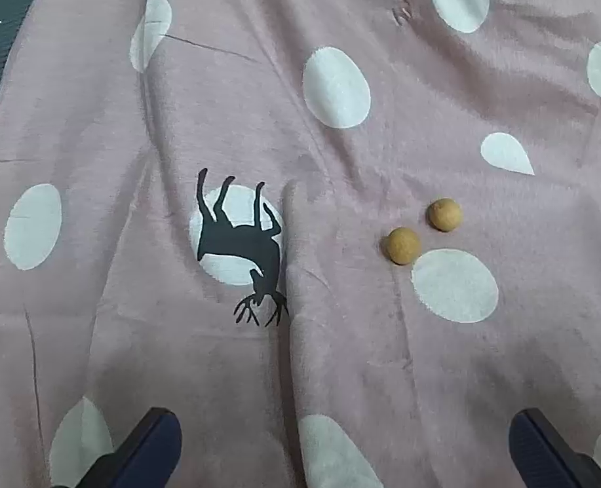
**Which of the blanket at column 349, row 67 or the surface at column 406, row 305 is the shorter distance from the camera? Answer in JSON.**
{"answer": "surface at column 406, row 305"}

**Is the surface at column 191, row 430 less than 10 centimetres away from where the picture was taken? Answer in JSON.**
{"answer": false}

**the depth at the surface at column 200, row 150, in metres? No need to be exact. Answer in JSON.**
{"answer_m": 0.27}

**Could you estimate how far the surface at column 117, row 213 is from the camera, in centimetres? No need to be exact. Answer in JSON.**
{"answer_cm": 26}

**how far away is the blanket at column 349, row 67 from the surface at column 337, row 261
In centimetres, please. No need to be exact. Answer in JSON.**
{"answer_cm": 17}

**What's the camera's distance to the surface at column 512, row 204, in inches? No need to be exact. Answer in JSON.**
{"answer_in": 13}

